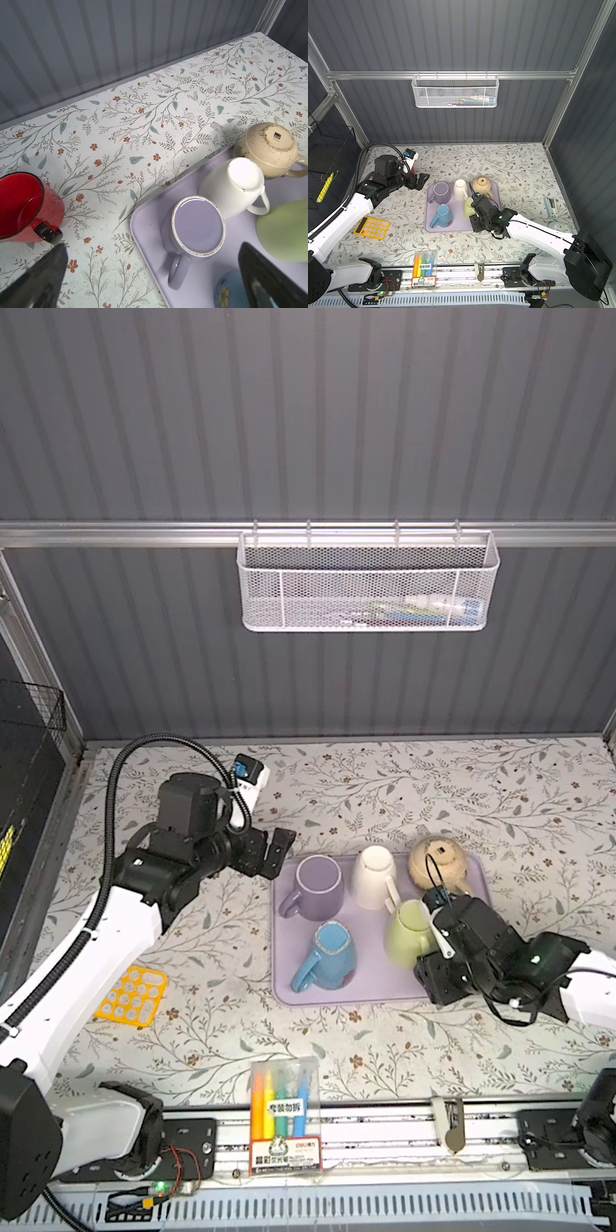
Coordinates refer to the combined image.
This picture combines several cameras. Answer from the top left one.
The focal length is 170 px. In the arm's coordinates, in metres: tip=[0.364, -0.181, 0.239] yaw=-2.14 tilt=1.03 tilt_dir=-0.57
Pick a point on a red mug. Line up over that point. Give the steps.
Red mug: pixel (12, 208)
Spot straight below the gripper: (150, 265)
Error right in the picture ≈ -0.232 m
Error up in the picture ≈ 0.079 m
Picture right, in the arm's axes = (cos(yaw), sin(yaw)) = (cos(-2.14), sin(-2.14)) = (-0.539, -0.842)
Picture up, in the arm's axes = (-sin(yaw), cos(yaw)) = (0.842, -0.539)
Move = error right × picture right + error up × picture up = -0.232 × (-0.539, -0.842) + 0.079 × (0.842, -0.539) = (0.192, 0.153) m
Goal = tip + move = (0.364, -0.181) + (0.192, 0.153) = (0.556, -0.028) m
Distance to move = √(0.192² + 0.153²) = 0.246 m
Lined up already (within 0.02 m)? 0.246 ≥ 0.02, so no
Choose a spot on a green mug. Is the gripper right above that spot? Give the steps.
Green mug: pixel (300, 234)
Spot straight below the gripper: (150, 265)
Error right in the picture ≈ 0.206 m
Error up in the picture ≈ 0.031 m
Picture right, in the arm's axes = (cos(yaw), sin(yaw)) = (cos(-2.14), sin(-2.14)) = (-0.539, -0.842)
Picture up, in the arm's axes = (-sin(yaw), cos(yaw)) = (0.842, -0.539)
Move = error right × picture right + error up × picture up = 0.206 × (-0.539, -0.842) + 0.031 × (0.842, -0.539) = (-0.085, -0.190) m
Goal = tip + move = (0.364, -0.181) + (-0.085, -0.190) = (0.279, -0.371) m
Distance to move = √((-0.085)² + (-0.190)²) = 0.208 m
Lined up (within 0.02 m)? 0.208 ≥ 0.02, so no
